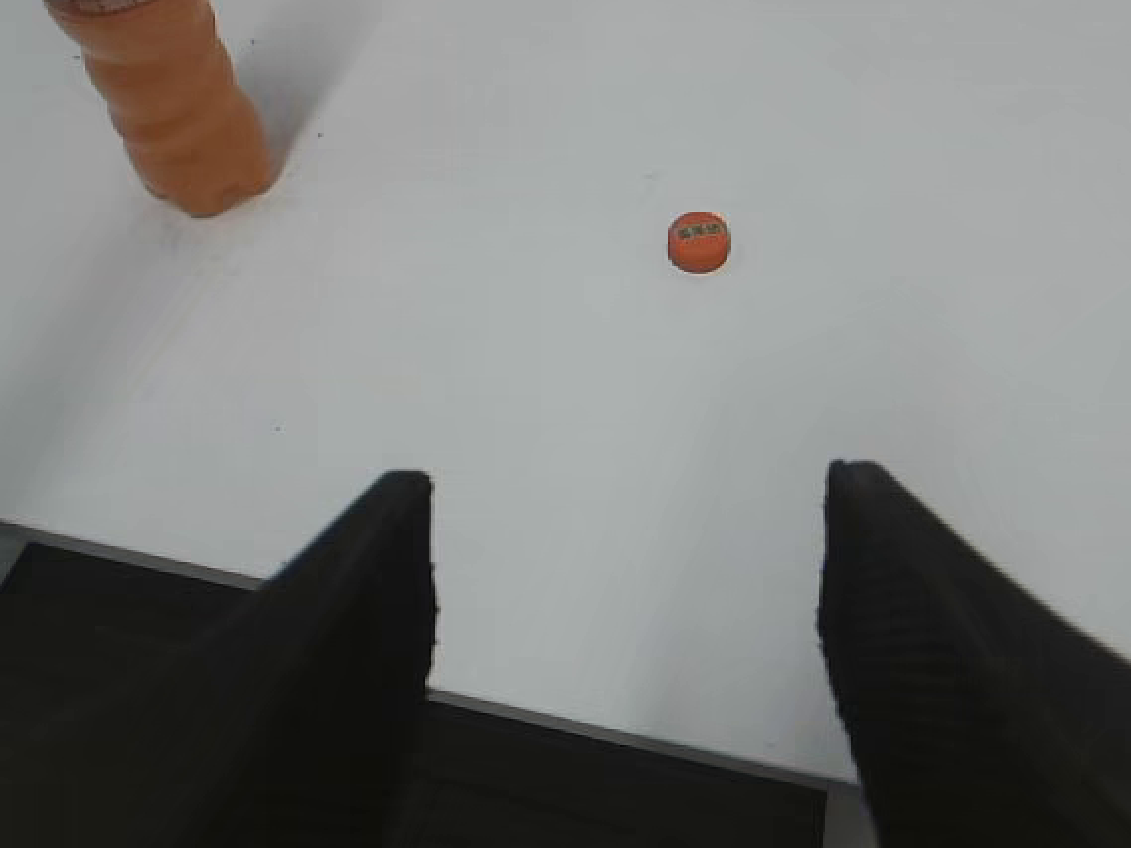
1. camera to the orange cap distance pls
About 0.439 m
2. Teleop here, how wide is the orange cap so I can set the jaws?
About 0.028 m
